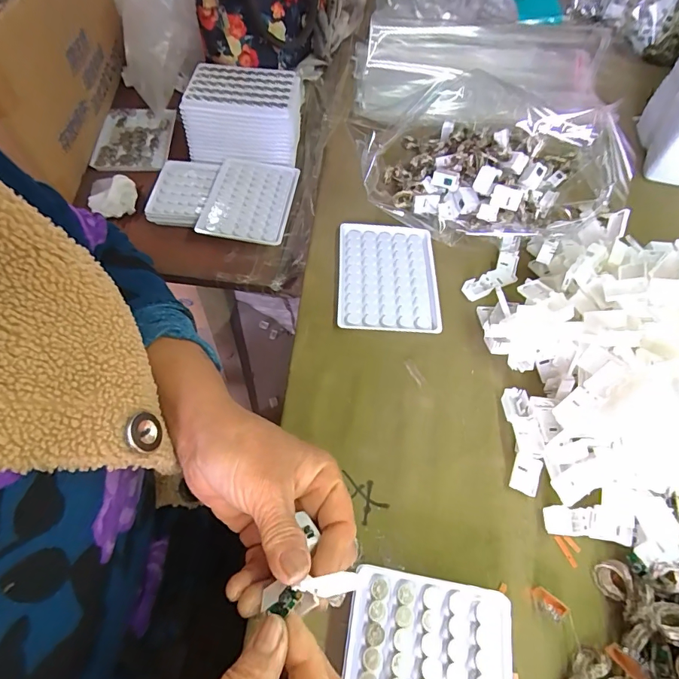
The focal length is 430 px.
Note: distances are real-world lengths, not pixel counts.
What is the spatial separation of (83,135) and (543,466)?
614 millimetres

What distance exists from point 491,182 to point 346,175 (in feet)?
0.524

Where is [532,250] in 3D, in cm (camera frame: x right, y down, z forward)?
(19.9, -9.2, 43.9)

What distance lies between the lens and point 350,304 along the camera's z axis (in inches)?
15.49

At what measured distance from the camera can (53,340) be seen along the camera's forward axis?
0.223 m

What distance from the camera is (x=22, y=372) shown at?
8.30 inches

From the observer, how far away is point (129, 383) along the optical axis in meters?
0.245

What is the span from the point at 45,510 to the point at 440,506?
24.5cm

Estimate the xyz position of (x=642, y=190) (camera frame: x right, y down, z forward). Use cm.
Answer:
(38.8, -19.1, 54.4)

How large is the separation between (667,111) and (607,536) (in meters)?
0.522

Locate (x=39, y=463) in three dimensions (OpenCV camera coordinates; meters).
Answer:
(-0.147, 0.061, 0.208)

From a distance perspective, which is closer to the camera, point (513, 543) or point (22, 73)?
point (513, 543)

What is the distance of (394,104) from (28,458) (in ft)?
1.741

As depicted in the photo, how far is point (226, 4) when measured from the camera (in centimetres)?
53.9

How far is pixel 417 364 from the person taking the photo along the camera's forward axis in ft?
1.209

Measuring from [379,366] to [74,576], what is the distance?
245mm

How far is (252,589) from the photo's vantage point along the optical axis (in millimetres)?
219

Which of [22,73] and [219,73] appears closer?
[22,73]

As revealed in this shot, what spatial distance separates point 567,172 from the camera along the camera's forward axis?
503 millimetres

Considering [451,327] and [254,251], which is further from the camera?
[254,251]

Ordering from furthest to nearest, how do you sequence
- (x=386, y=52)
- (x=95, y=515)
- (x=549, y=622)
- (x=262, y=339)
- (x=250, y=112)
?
(x=262, y=339) → (x=386, y=52) → (x=250, y=112) → (x=549, y=622) → (x=95, y=515)

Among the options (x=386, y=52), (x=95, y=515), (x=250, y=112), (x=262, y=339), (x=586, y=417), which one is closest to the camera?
(x=95, y=515)

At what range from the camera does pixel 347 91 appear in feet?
1.900
